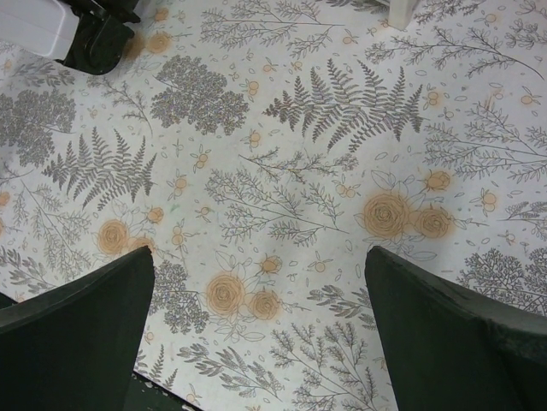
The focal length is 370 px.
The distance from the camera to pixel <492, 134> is 13.3 inches.
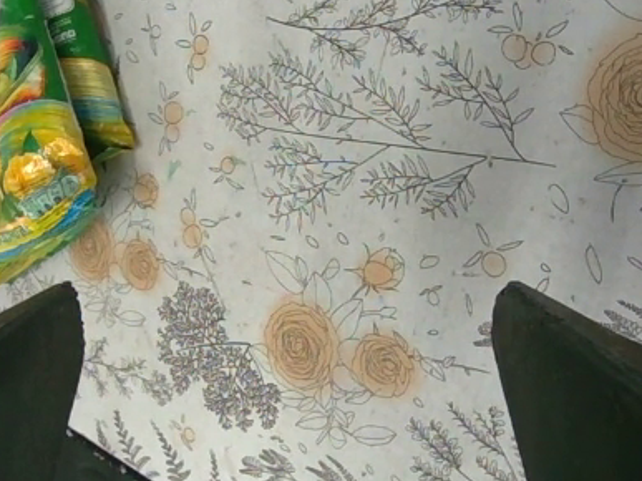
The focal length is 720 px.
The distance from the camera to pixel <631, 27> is 9.0 inches.
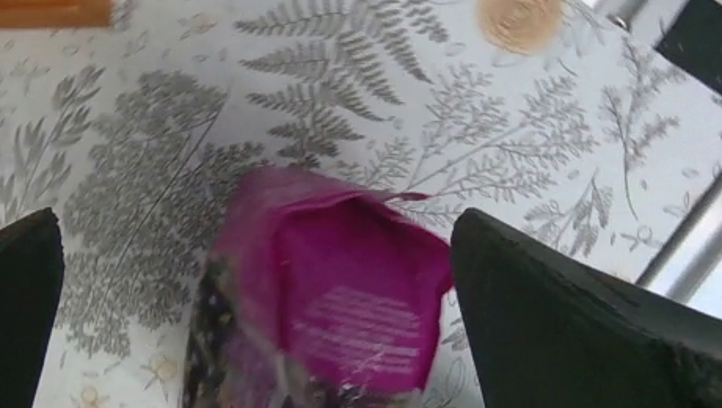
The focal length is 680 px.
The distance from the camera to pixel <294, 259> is 8.4 inches.
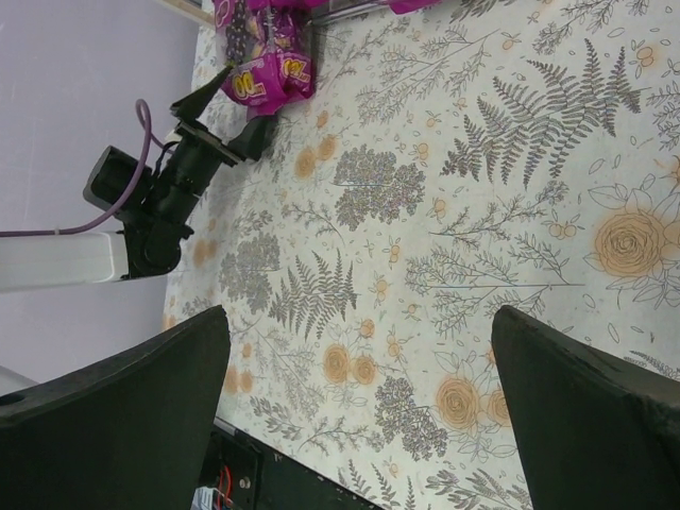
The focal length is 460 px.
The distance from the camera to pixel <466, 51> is 15.5 inches.
